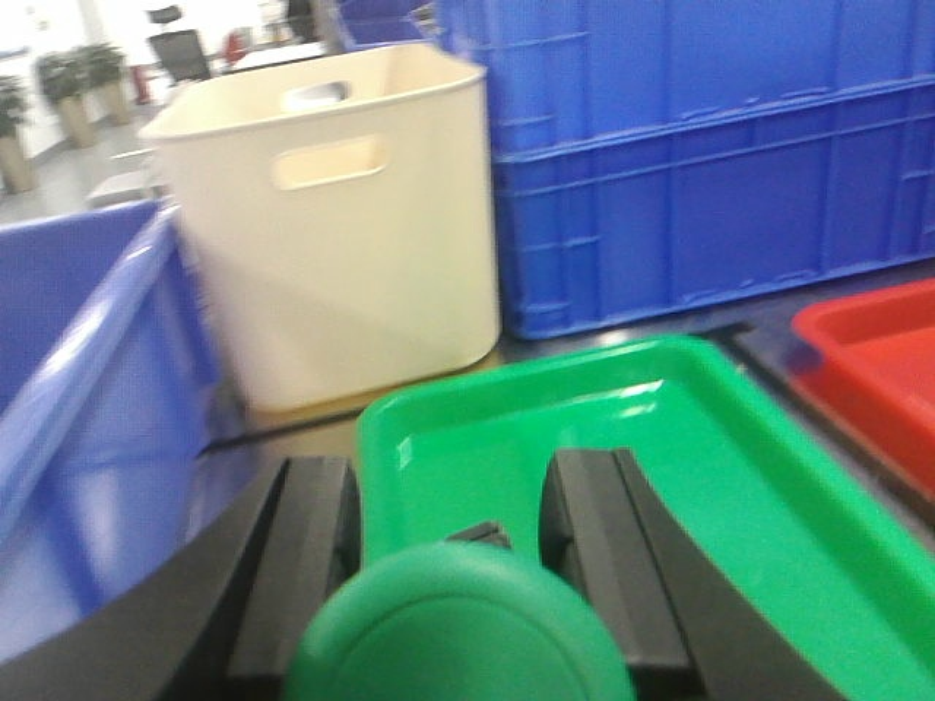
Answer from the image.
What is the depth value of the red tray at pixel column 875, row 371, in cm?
The camera depth at the red tray at pixel column 875, row 371 is 45.9 cm.

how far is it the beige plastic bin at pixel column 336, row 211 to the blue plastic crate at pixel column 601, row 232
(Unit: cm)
Straight-line distance, the beige plastic bin at pixel column 336, row 211 to the blue plastic crate at pixel column 601, row 232: 21.9 cm.

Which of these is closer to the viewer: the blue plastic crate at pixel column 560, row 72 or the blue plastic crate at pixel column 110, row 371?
The nearer to the camera, of the blue plastic crate at pixel column 560, row 72 and the blue plastic crate at pixel column 110, row 371, is the blue plastic crate at pixel column 110, row 371.

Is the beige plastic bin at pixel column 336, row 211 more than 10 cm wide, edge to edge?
yes

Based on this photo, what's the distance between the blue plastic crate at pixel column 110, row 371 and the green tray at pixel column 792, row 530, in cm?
The real-world distance between the blue plastic crate at pixel column 110, row 371 and the green tray at pixel column 792, row 530 is approximately 37.7 cm.

